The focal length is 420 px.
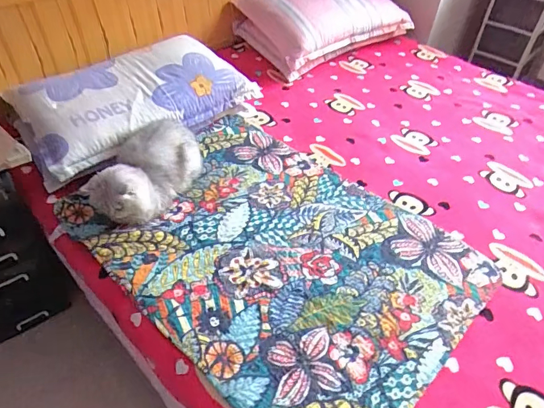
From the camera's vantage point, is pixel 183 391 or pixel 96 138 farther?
pixel 96 138

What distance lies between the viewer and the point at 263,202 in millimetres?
1215

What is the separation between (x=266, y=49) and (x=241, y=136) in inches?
20.00

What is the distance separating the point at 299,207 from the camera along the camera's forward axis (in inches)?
47.32

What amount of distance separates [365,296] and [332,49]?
4.253 feet

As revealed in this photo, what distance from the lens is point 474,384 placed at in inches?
32.93

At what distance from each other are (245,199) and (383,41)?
1404 mm

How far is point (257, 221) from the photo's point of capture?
1152 mm

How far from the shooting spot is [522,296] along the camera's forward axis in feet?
3.311

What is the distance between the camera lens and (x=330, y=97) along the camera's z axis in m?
1.735

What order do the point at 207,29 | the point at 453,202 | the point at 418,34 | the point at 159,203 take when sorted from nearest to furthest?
the point at 159,203 < the point at 453,202 < the point at 207,29 < the point at 418,34

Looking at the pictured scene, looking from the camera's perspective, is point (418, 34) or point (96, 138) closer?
point (96, 138)

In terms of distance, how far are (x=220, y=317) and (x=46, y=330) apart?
793 mm

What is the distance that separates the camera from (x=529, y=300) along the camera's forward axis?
3.280 feet

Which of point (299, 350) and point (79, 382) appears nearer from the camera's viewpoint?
point (299, 350)

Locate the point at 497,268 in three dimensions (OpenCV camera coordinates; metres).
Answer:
(0.558, 0.160, 1.061)

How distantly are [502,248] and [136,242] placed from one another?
948mm

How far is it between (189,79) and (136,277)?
26.24 inches

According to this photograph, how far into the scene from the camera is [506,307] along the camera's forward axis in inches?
38.70

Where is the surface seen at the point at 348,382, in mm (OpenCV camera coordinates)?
(149, 347, 824)

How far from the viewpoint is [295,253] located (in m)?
1.069

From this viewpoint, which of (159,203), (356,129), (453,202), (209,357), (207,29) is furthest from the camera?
(207,29)

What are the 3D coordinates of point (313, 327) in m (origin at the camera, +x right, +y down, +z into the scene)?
(0.088, 0.264, 0.900)
